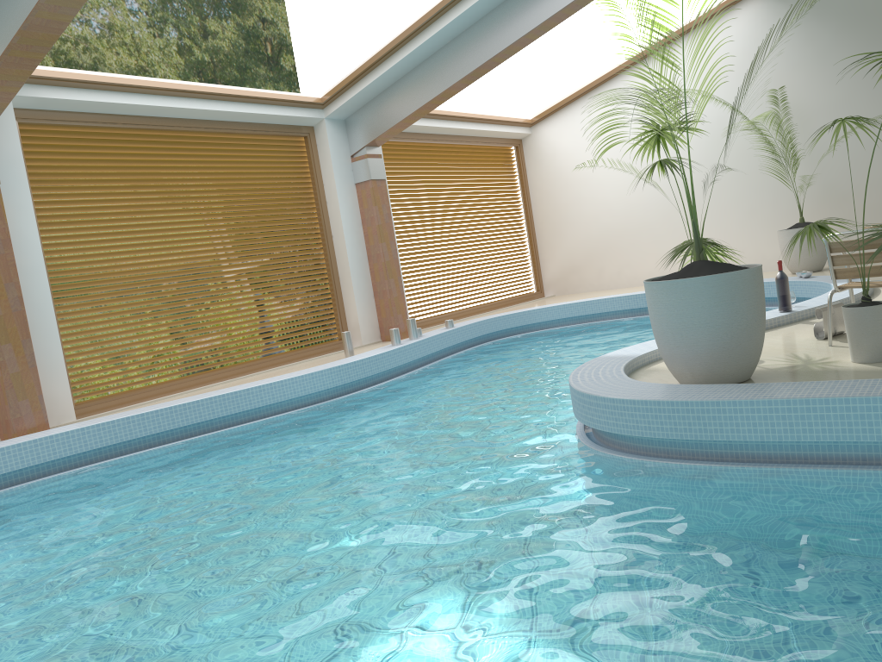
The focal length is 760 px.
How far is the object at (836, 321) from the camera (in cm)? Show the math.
Endpoints: (843, 300), (818, 339)
True span: about 33.3 cm
Span in pixels = sqrt((843 - 818)^2 + (339 - 300)^2) = 46 px
Distance from the camera = focal length * true span / span in pixels = 760 * 33.3 / 46 = 550.2 cm
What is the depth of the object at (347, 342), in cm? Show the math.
Endpoints: (345, 330), (349, 356)
True span: about 31.1 cm
Span in pixels = sqrt((349 - 345)^2 + (356 - 330)^2) = 26 px
Distance from the camera = focal length * true span / span in pixels = 760 * 31.1 / 26 = 909.1 cm
